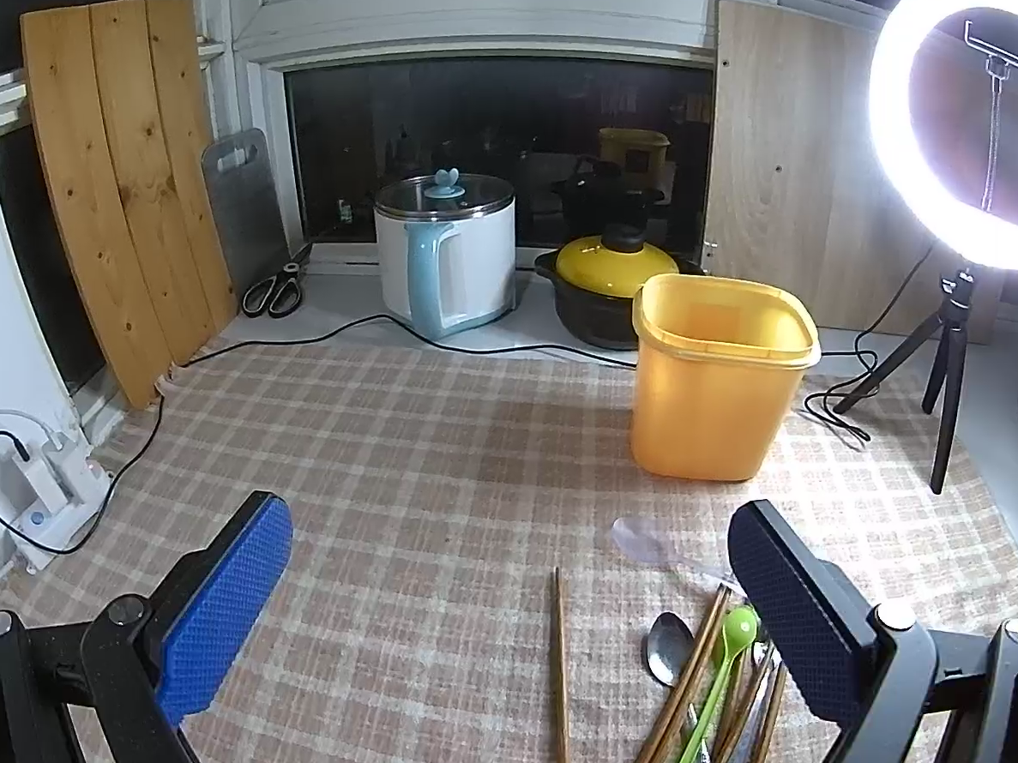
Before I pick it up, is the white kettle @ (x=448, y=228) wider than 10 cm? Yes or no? yes
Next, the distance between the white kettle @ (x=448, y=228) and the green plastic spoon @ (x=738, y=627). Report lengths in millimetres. Straight line: 448 mm.
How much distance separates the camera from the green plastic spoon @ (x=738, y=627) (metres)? Roughly 0.286 m from the viewpoint.
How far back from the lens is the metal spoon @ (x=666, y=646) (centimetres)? About 29.0 cm.
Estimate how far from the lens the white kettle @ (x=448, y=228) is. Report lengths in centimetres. The white kettle @ (x=448, y=228) sits about 53.6 cm away.
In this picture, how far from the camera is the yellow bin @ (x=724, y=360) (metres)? The yellow bin @ (x=724, y=360) sits about 0.333 m away.
